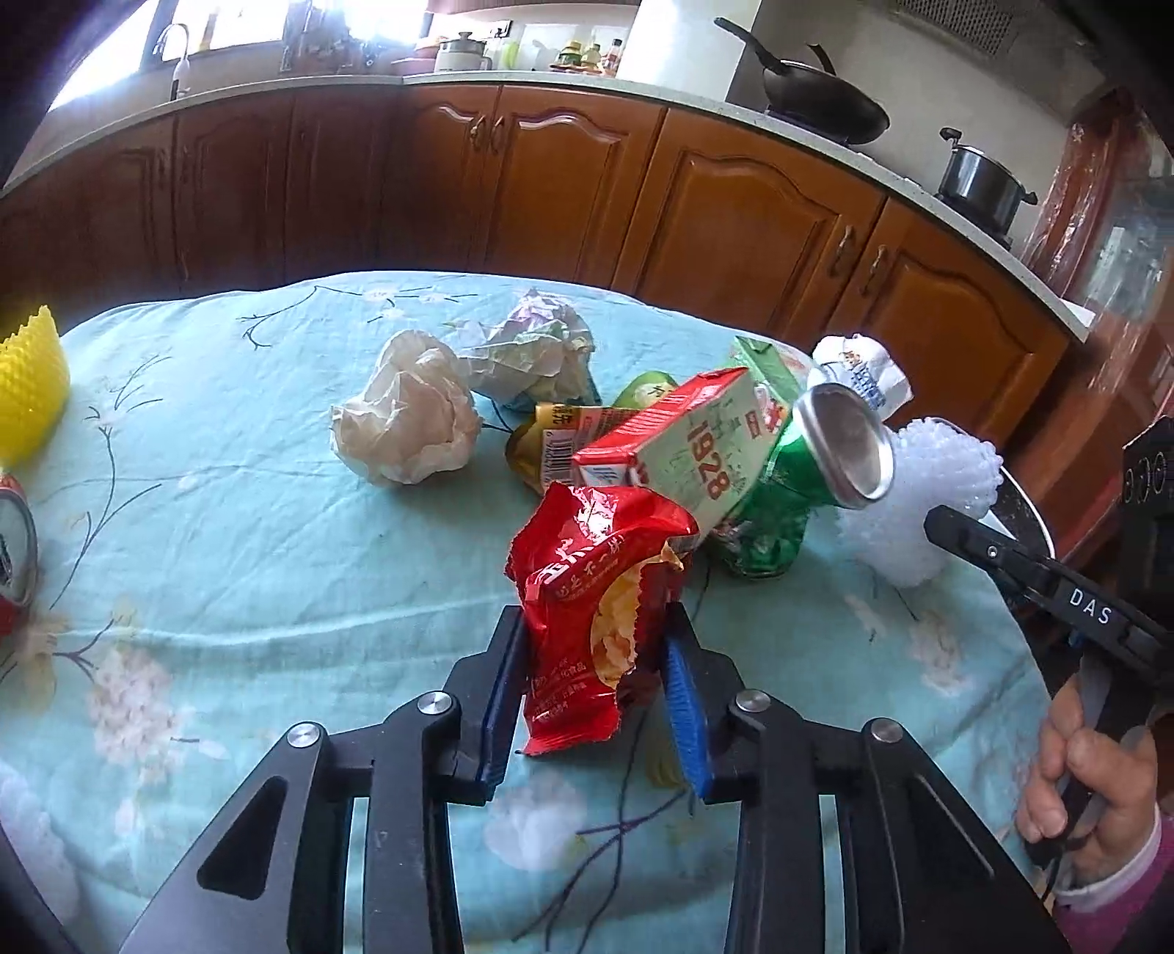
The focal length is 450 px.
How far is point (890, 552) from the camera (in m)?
0.19
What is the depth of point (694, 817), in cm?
12.0
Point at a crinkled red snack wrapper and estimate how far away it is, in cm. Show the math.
Pixel: (593, 564)
Edges: (520, 597), (654, 645)
Apparent size = sqrt((654 - 520)^2 + (645 - 597)^2) = 142 px
Actual size: about 3.5 cm
Distance = focal length * actual size / apparent size = 450 * 3.5 / 142 = 11.1 cm
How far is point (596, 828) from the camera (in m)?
0.11
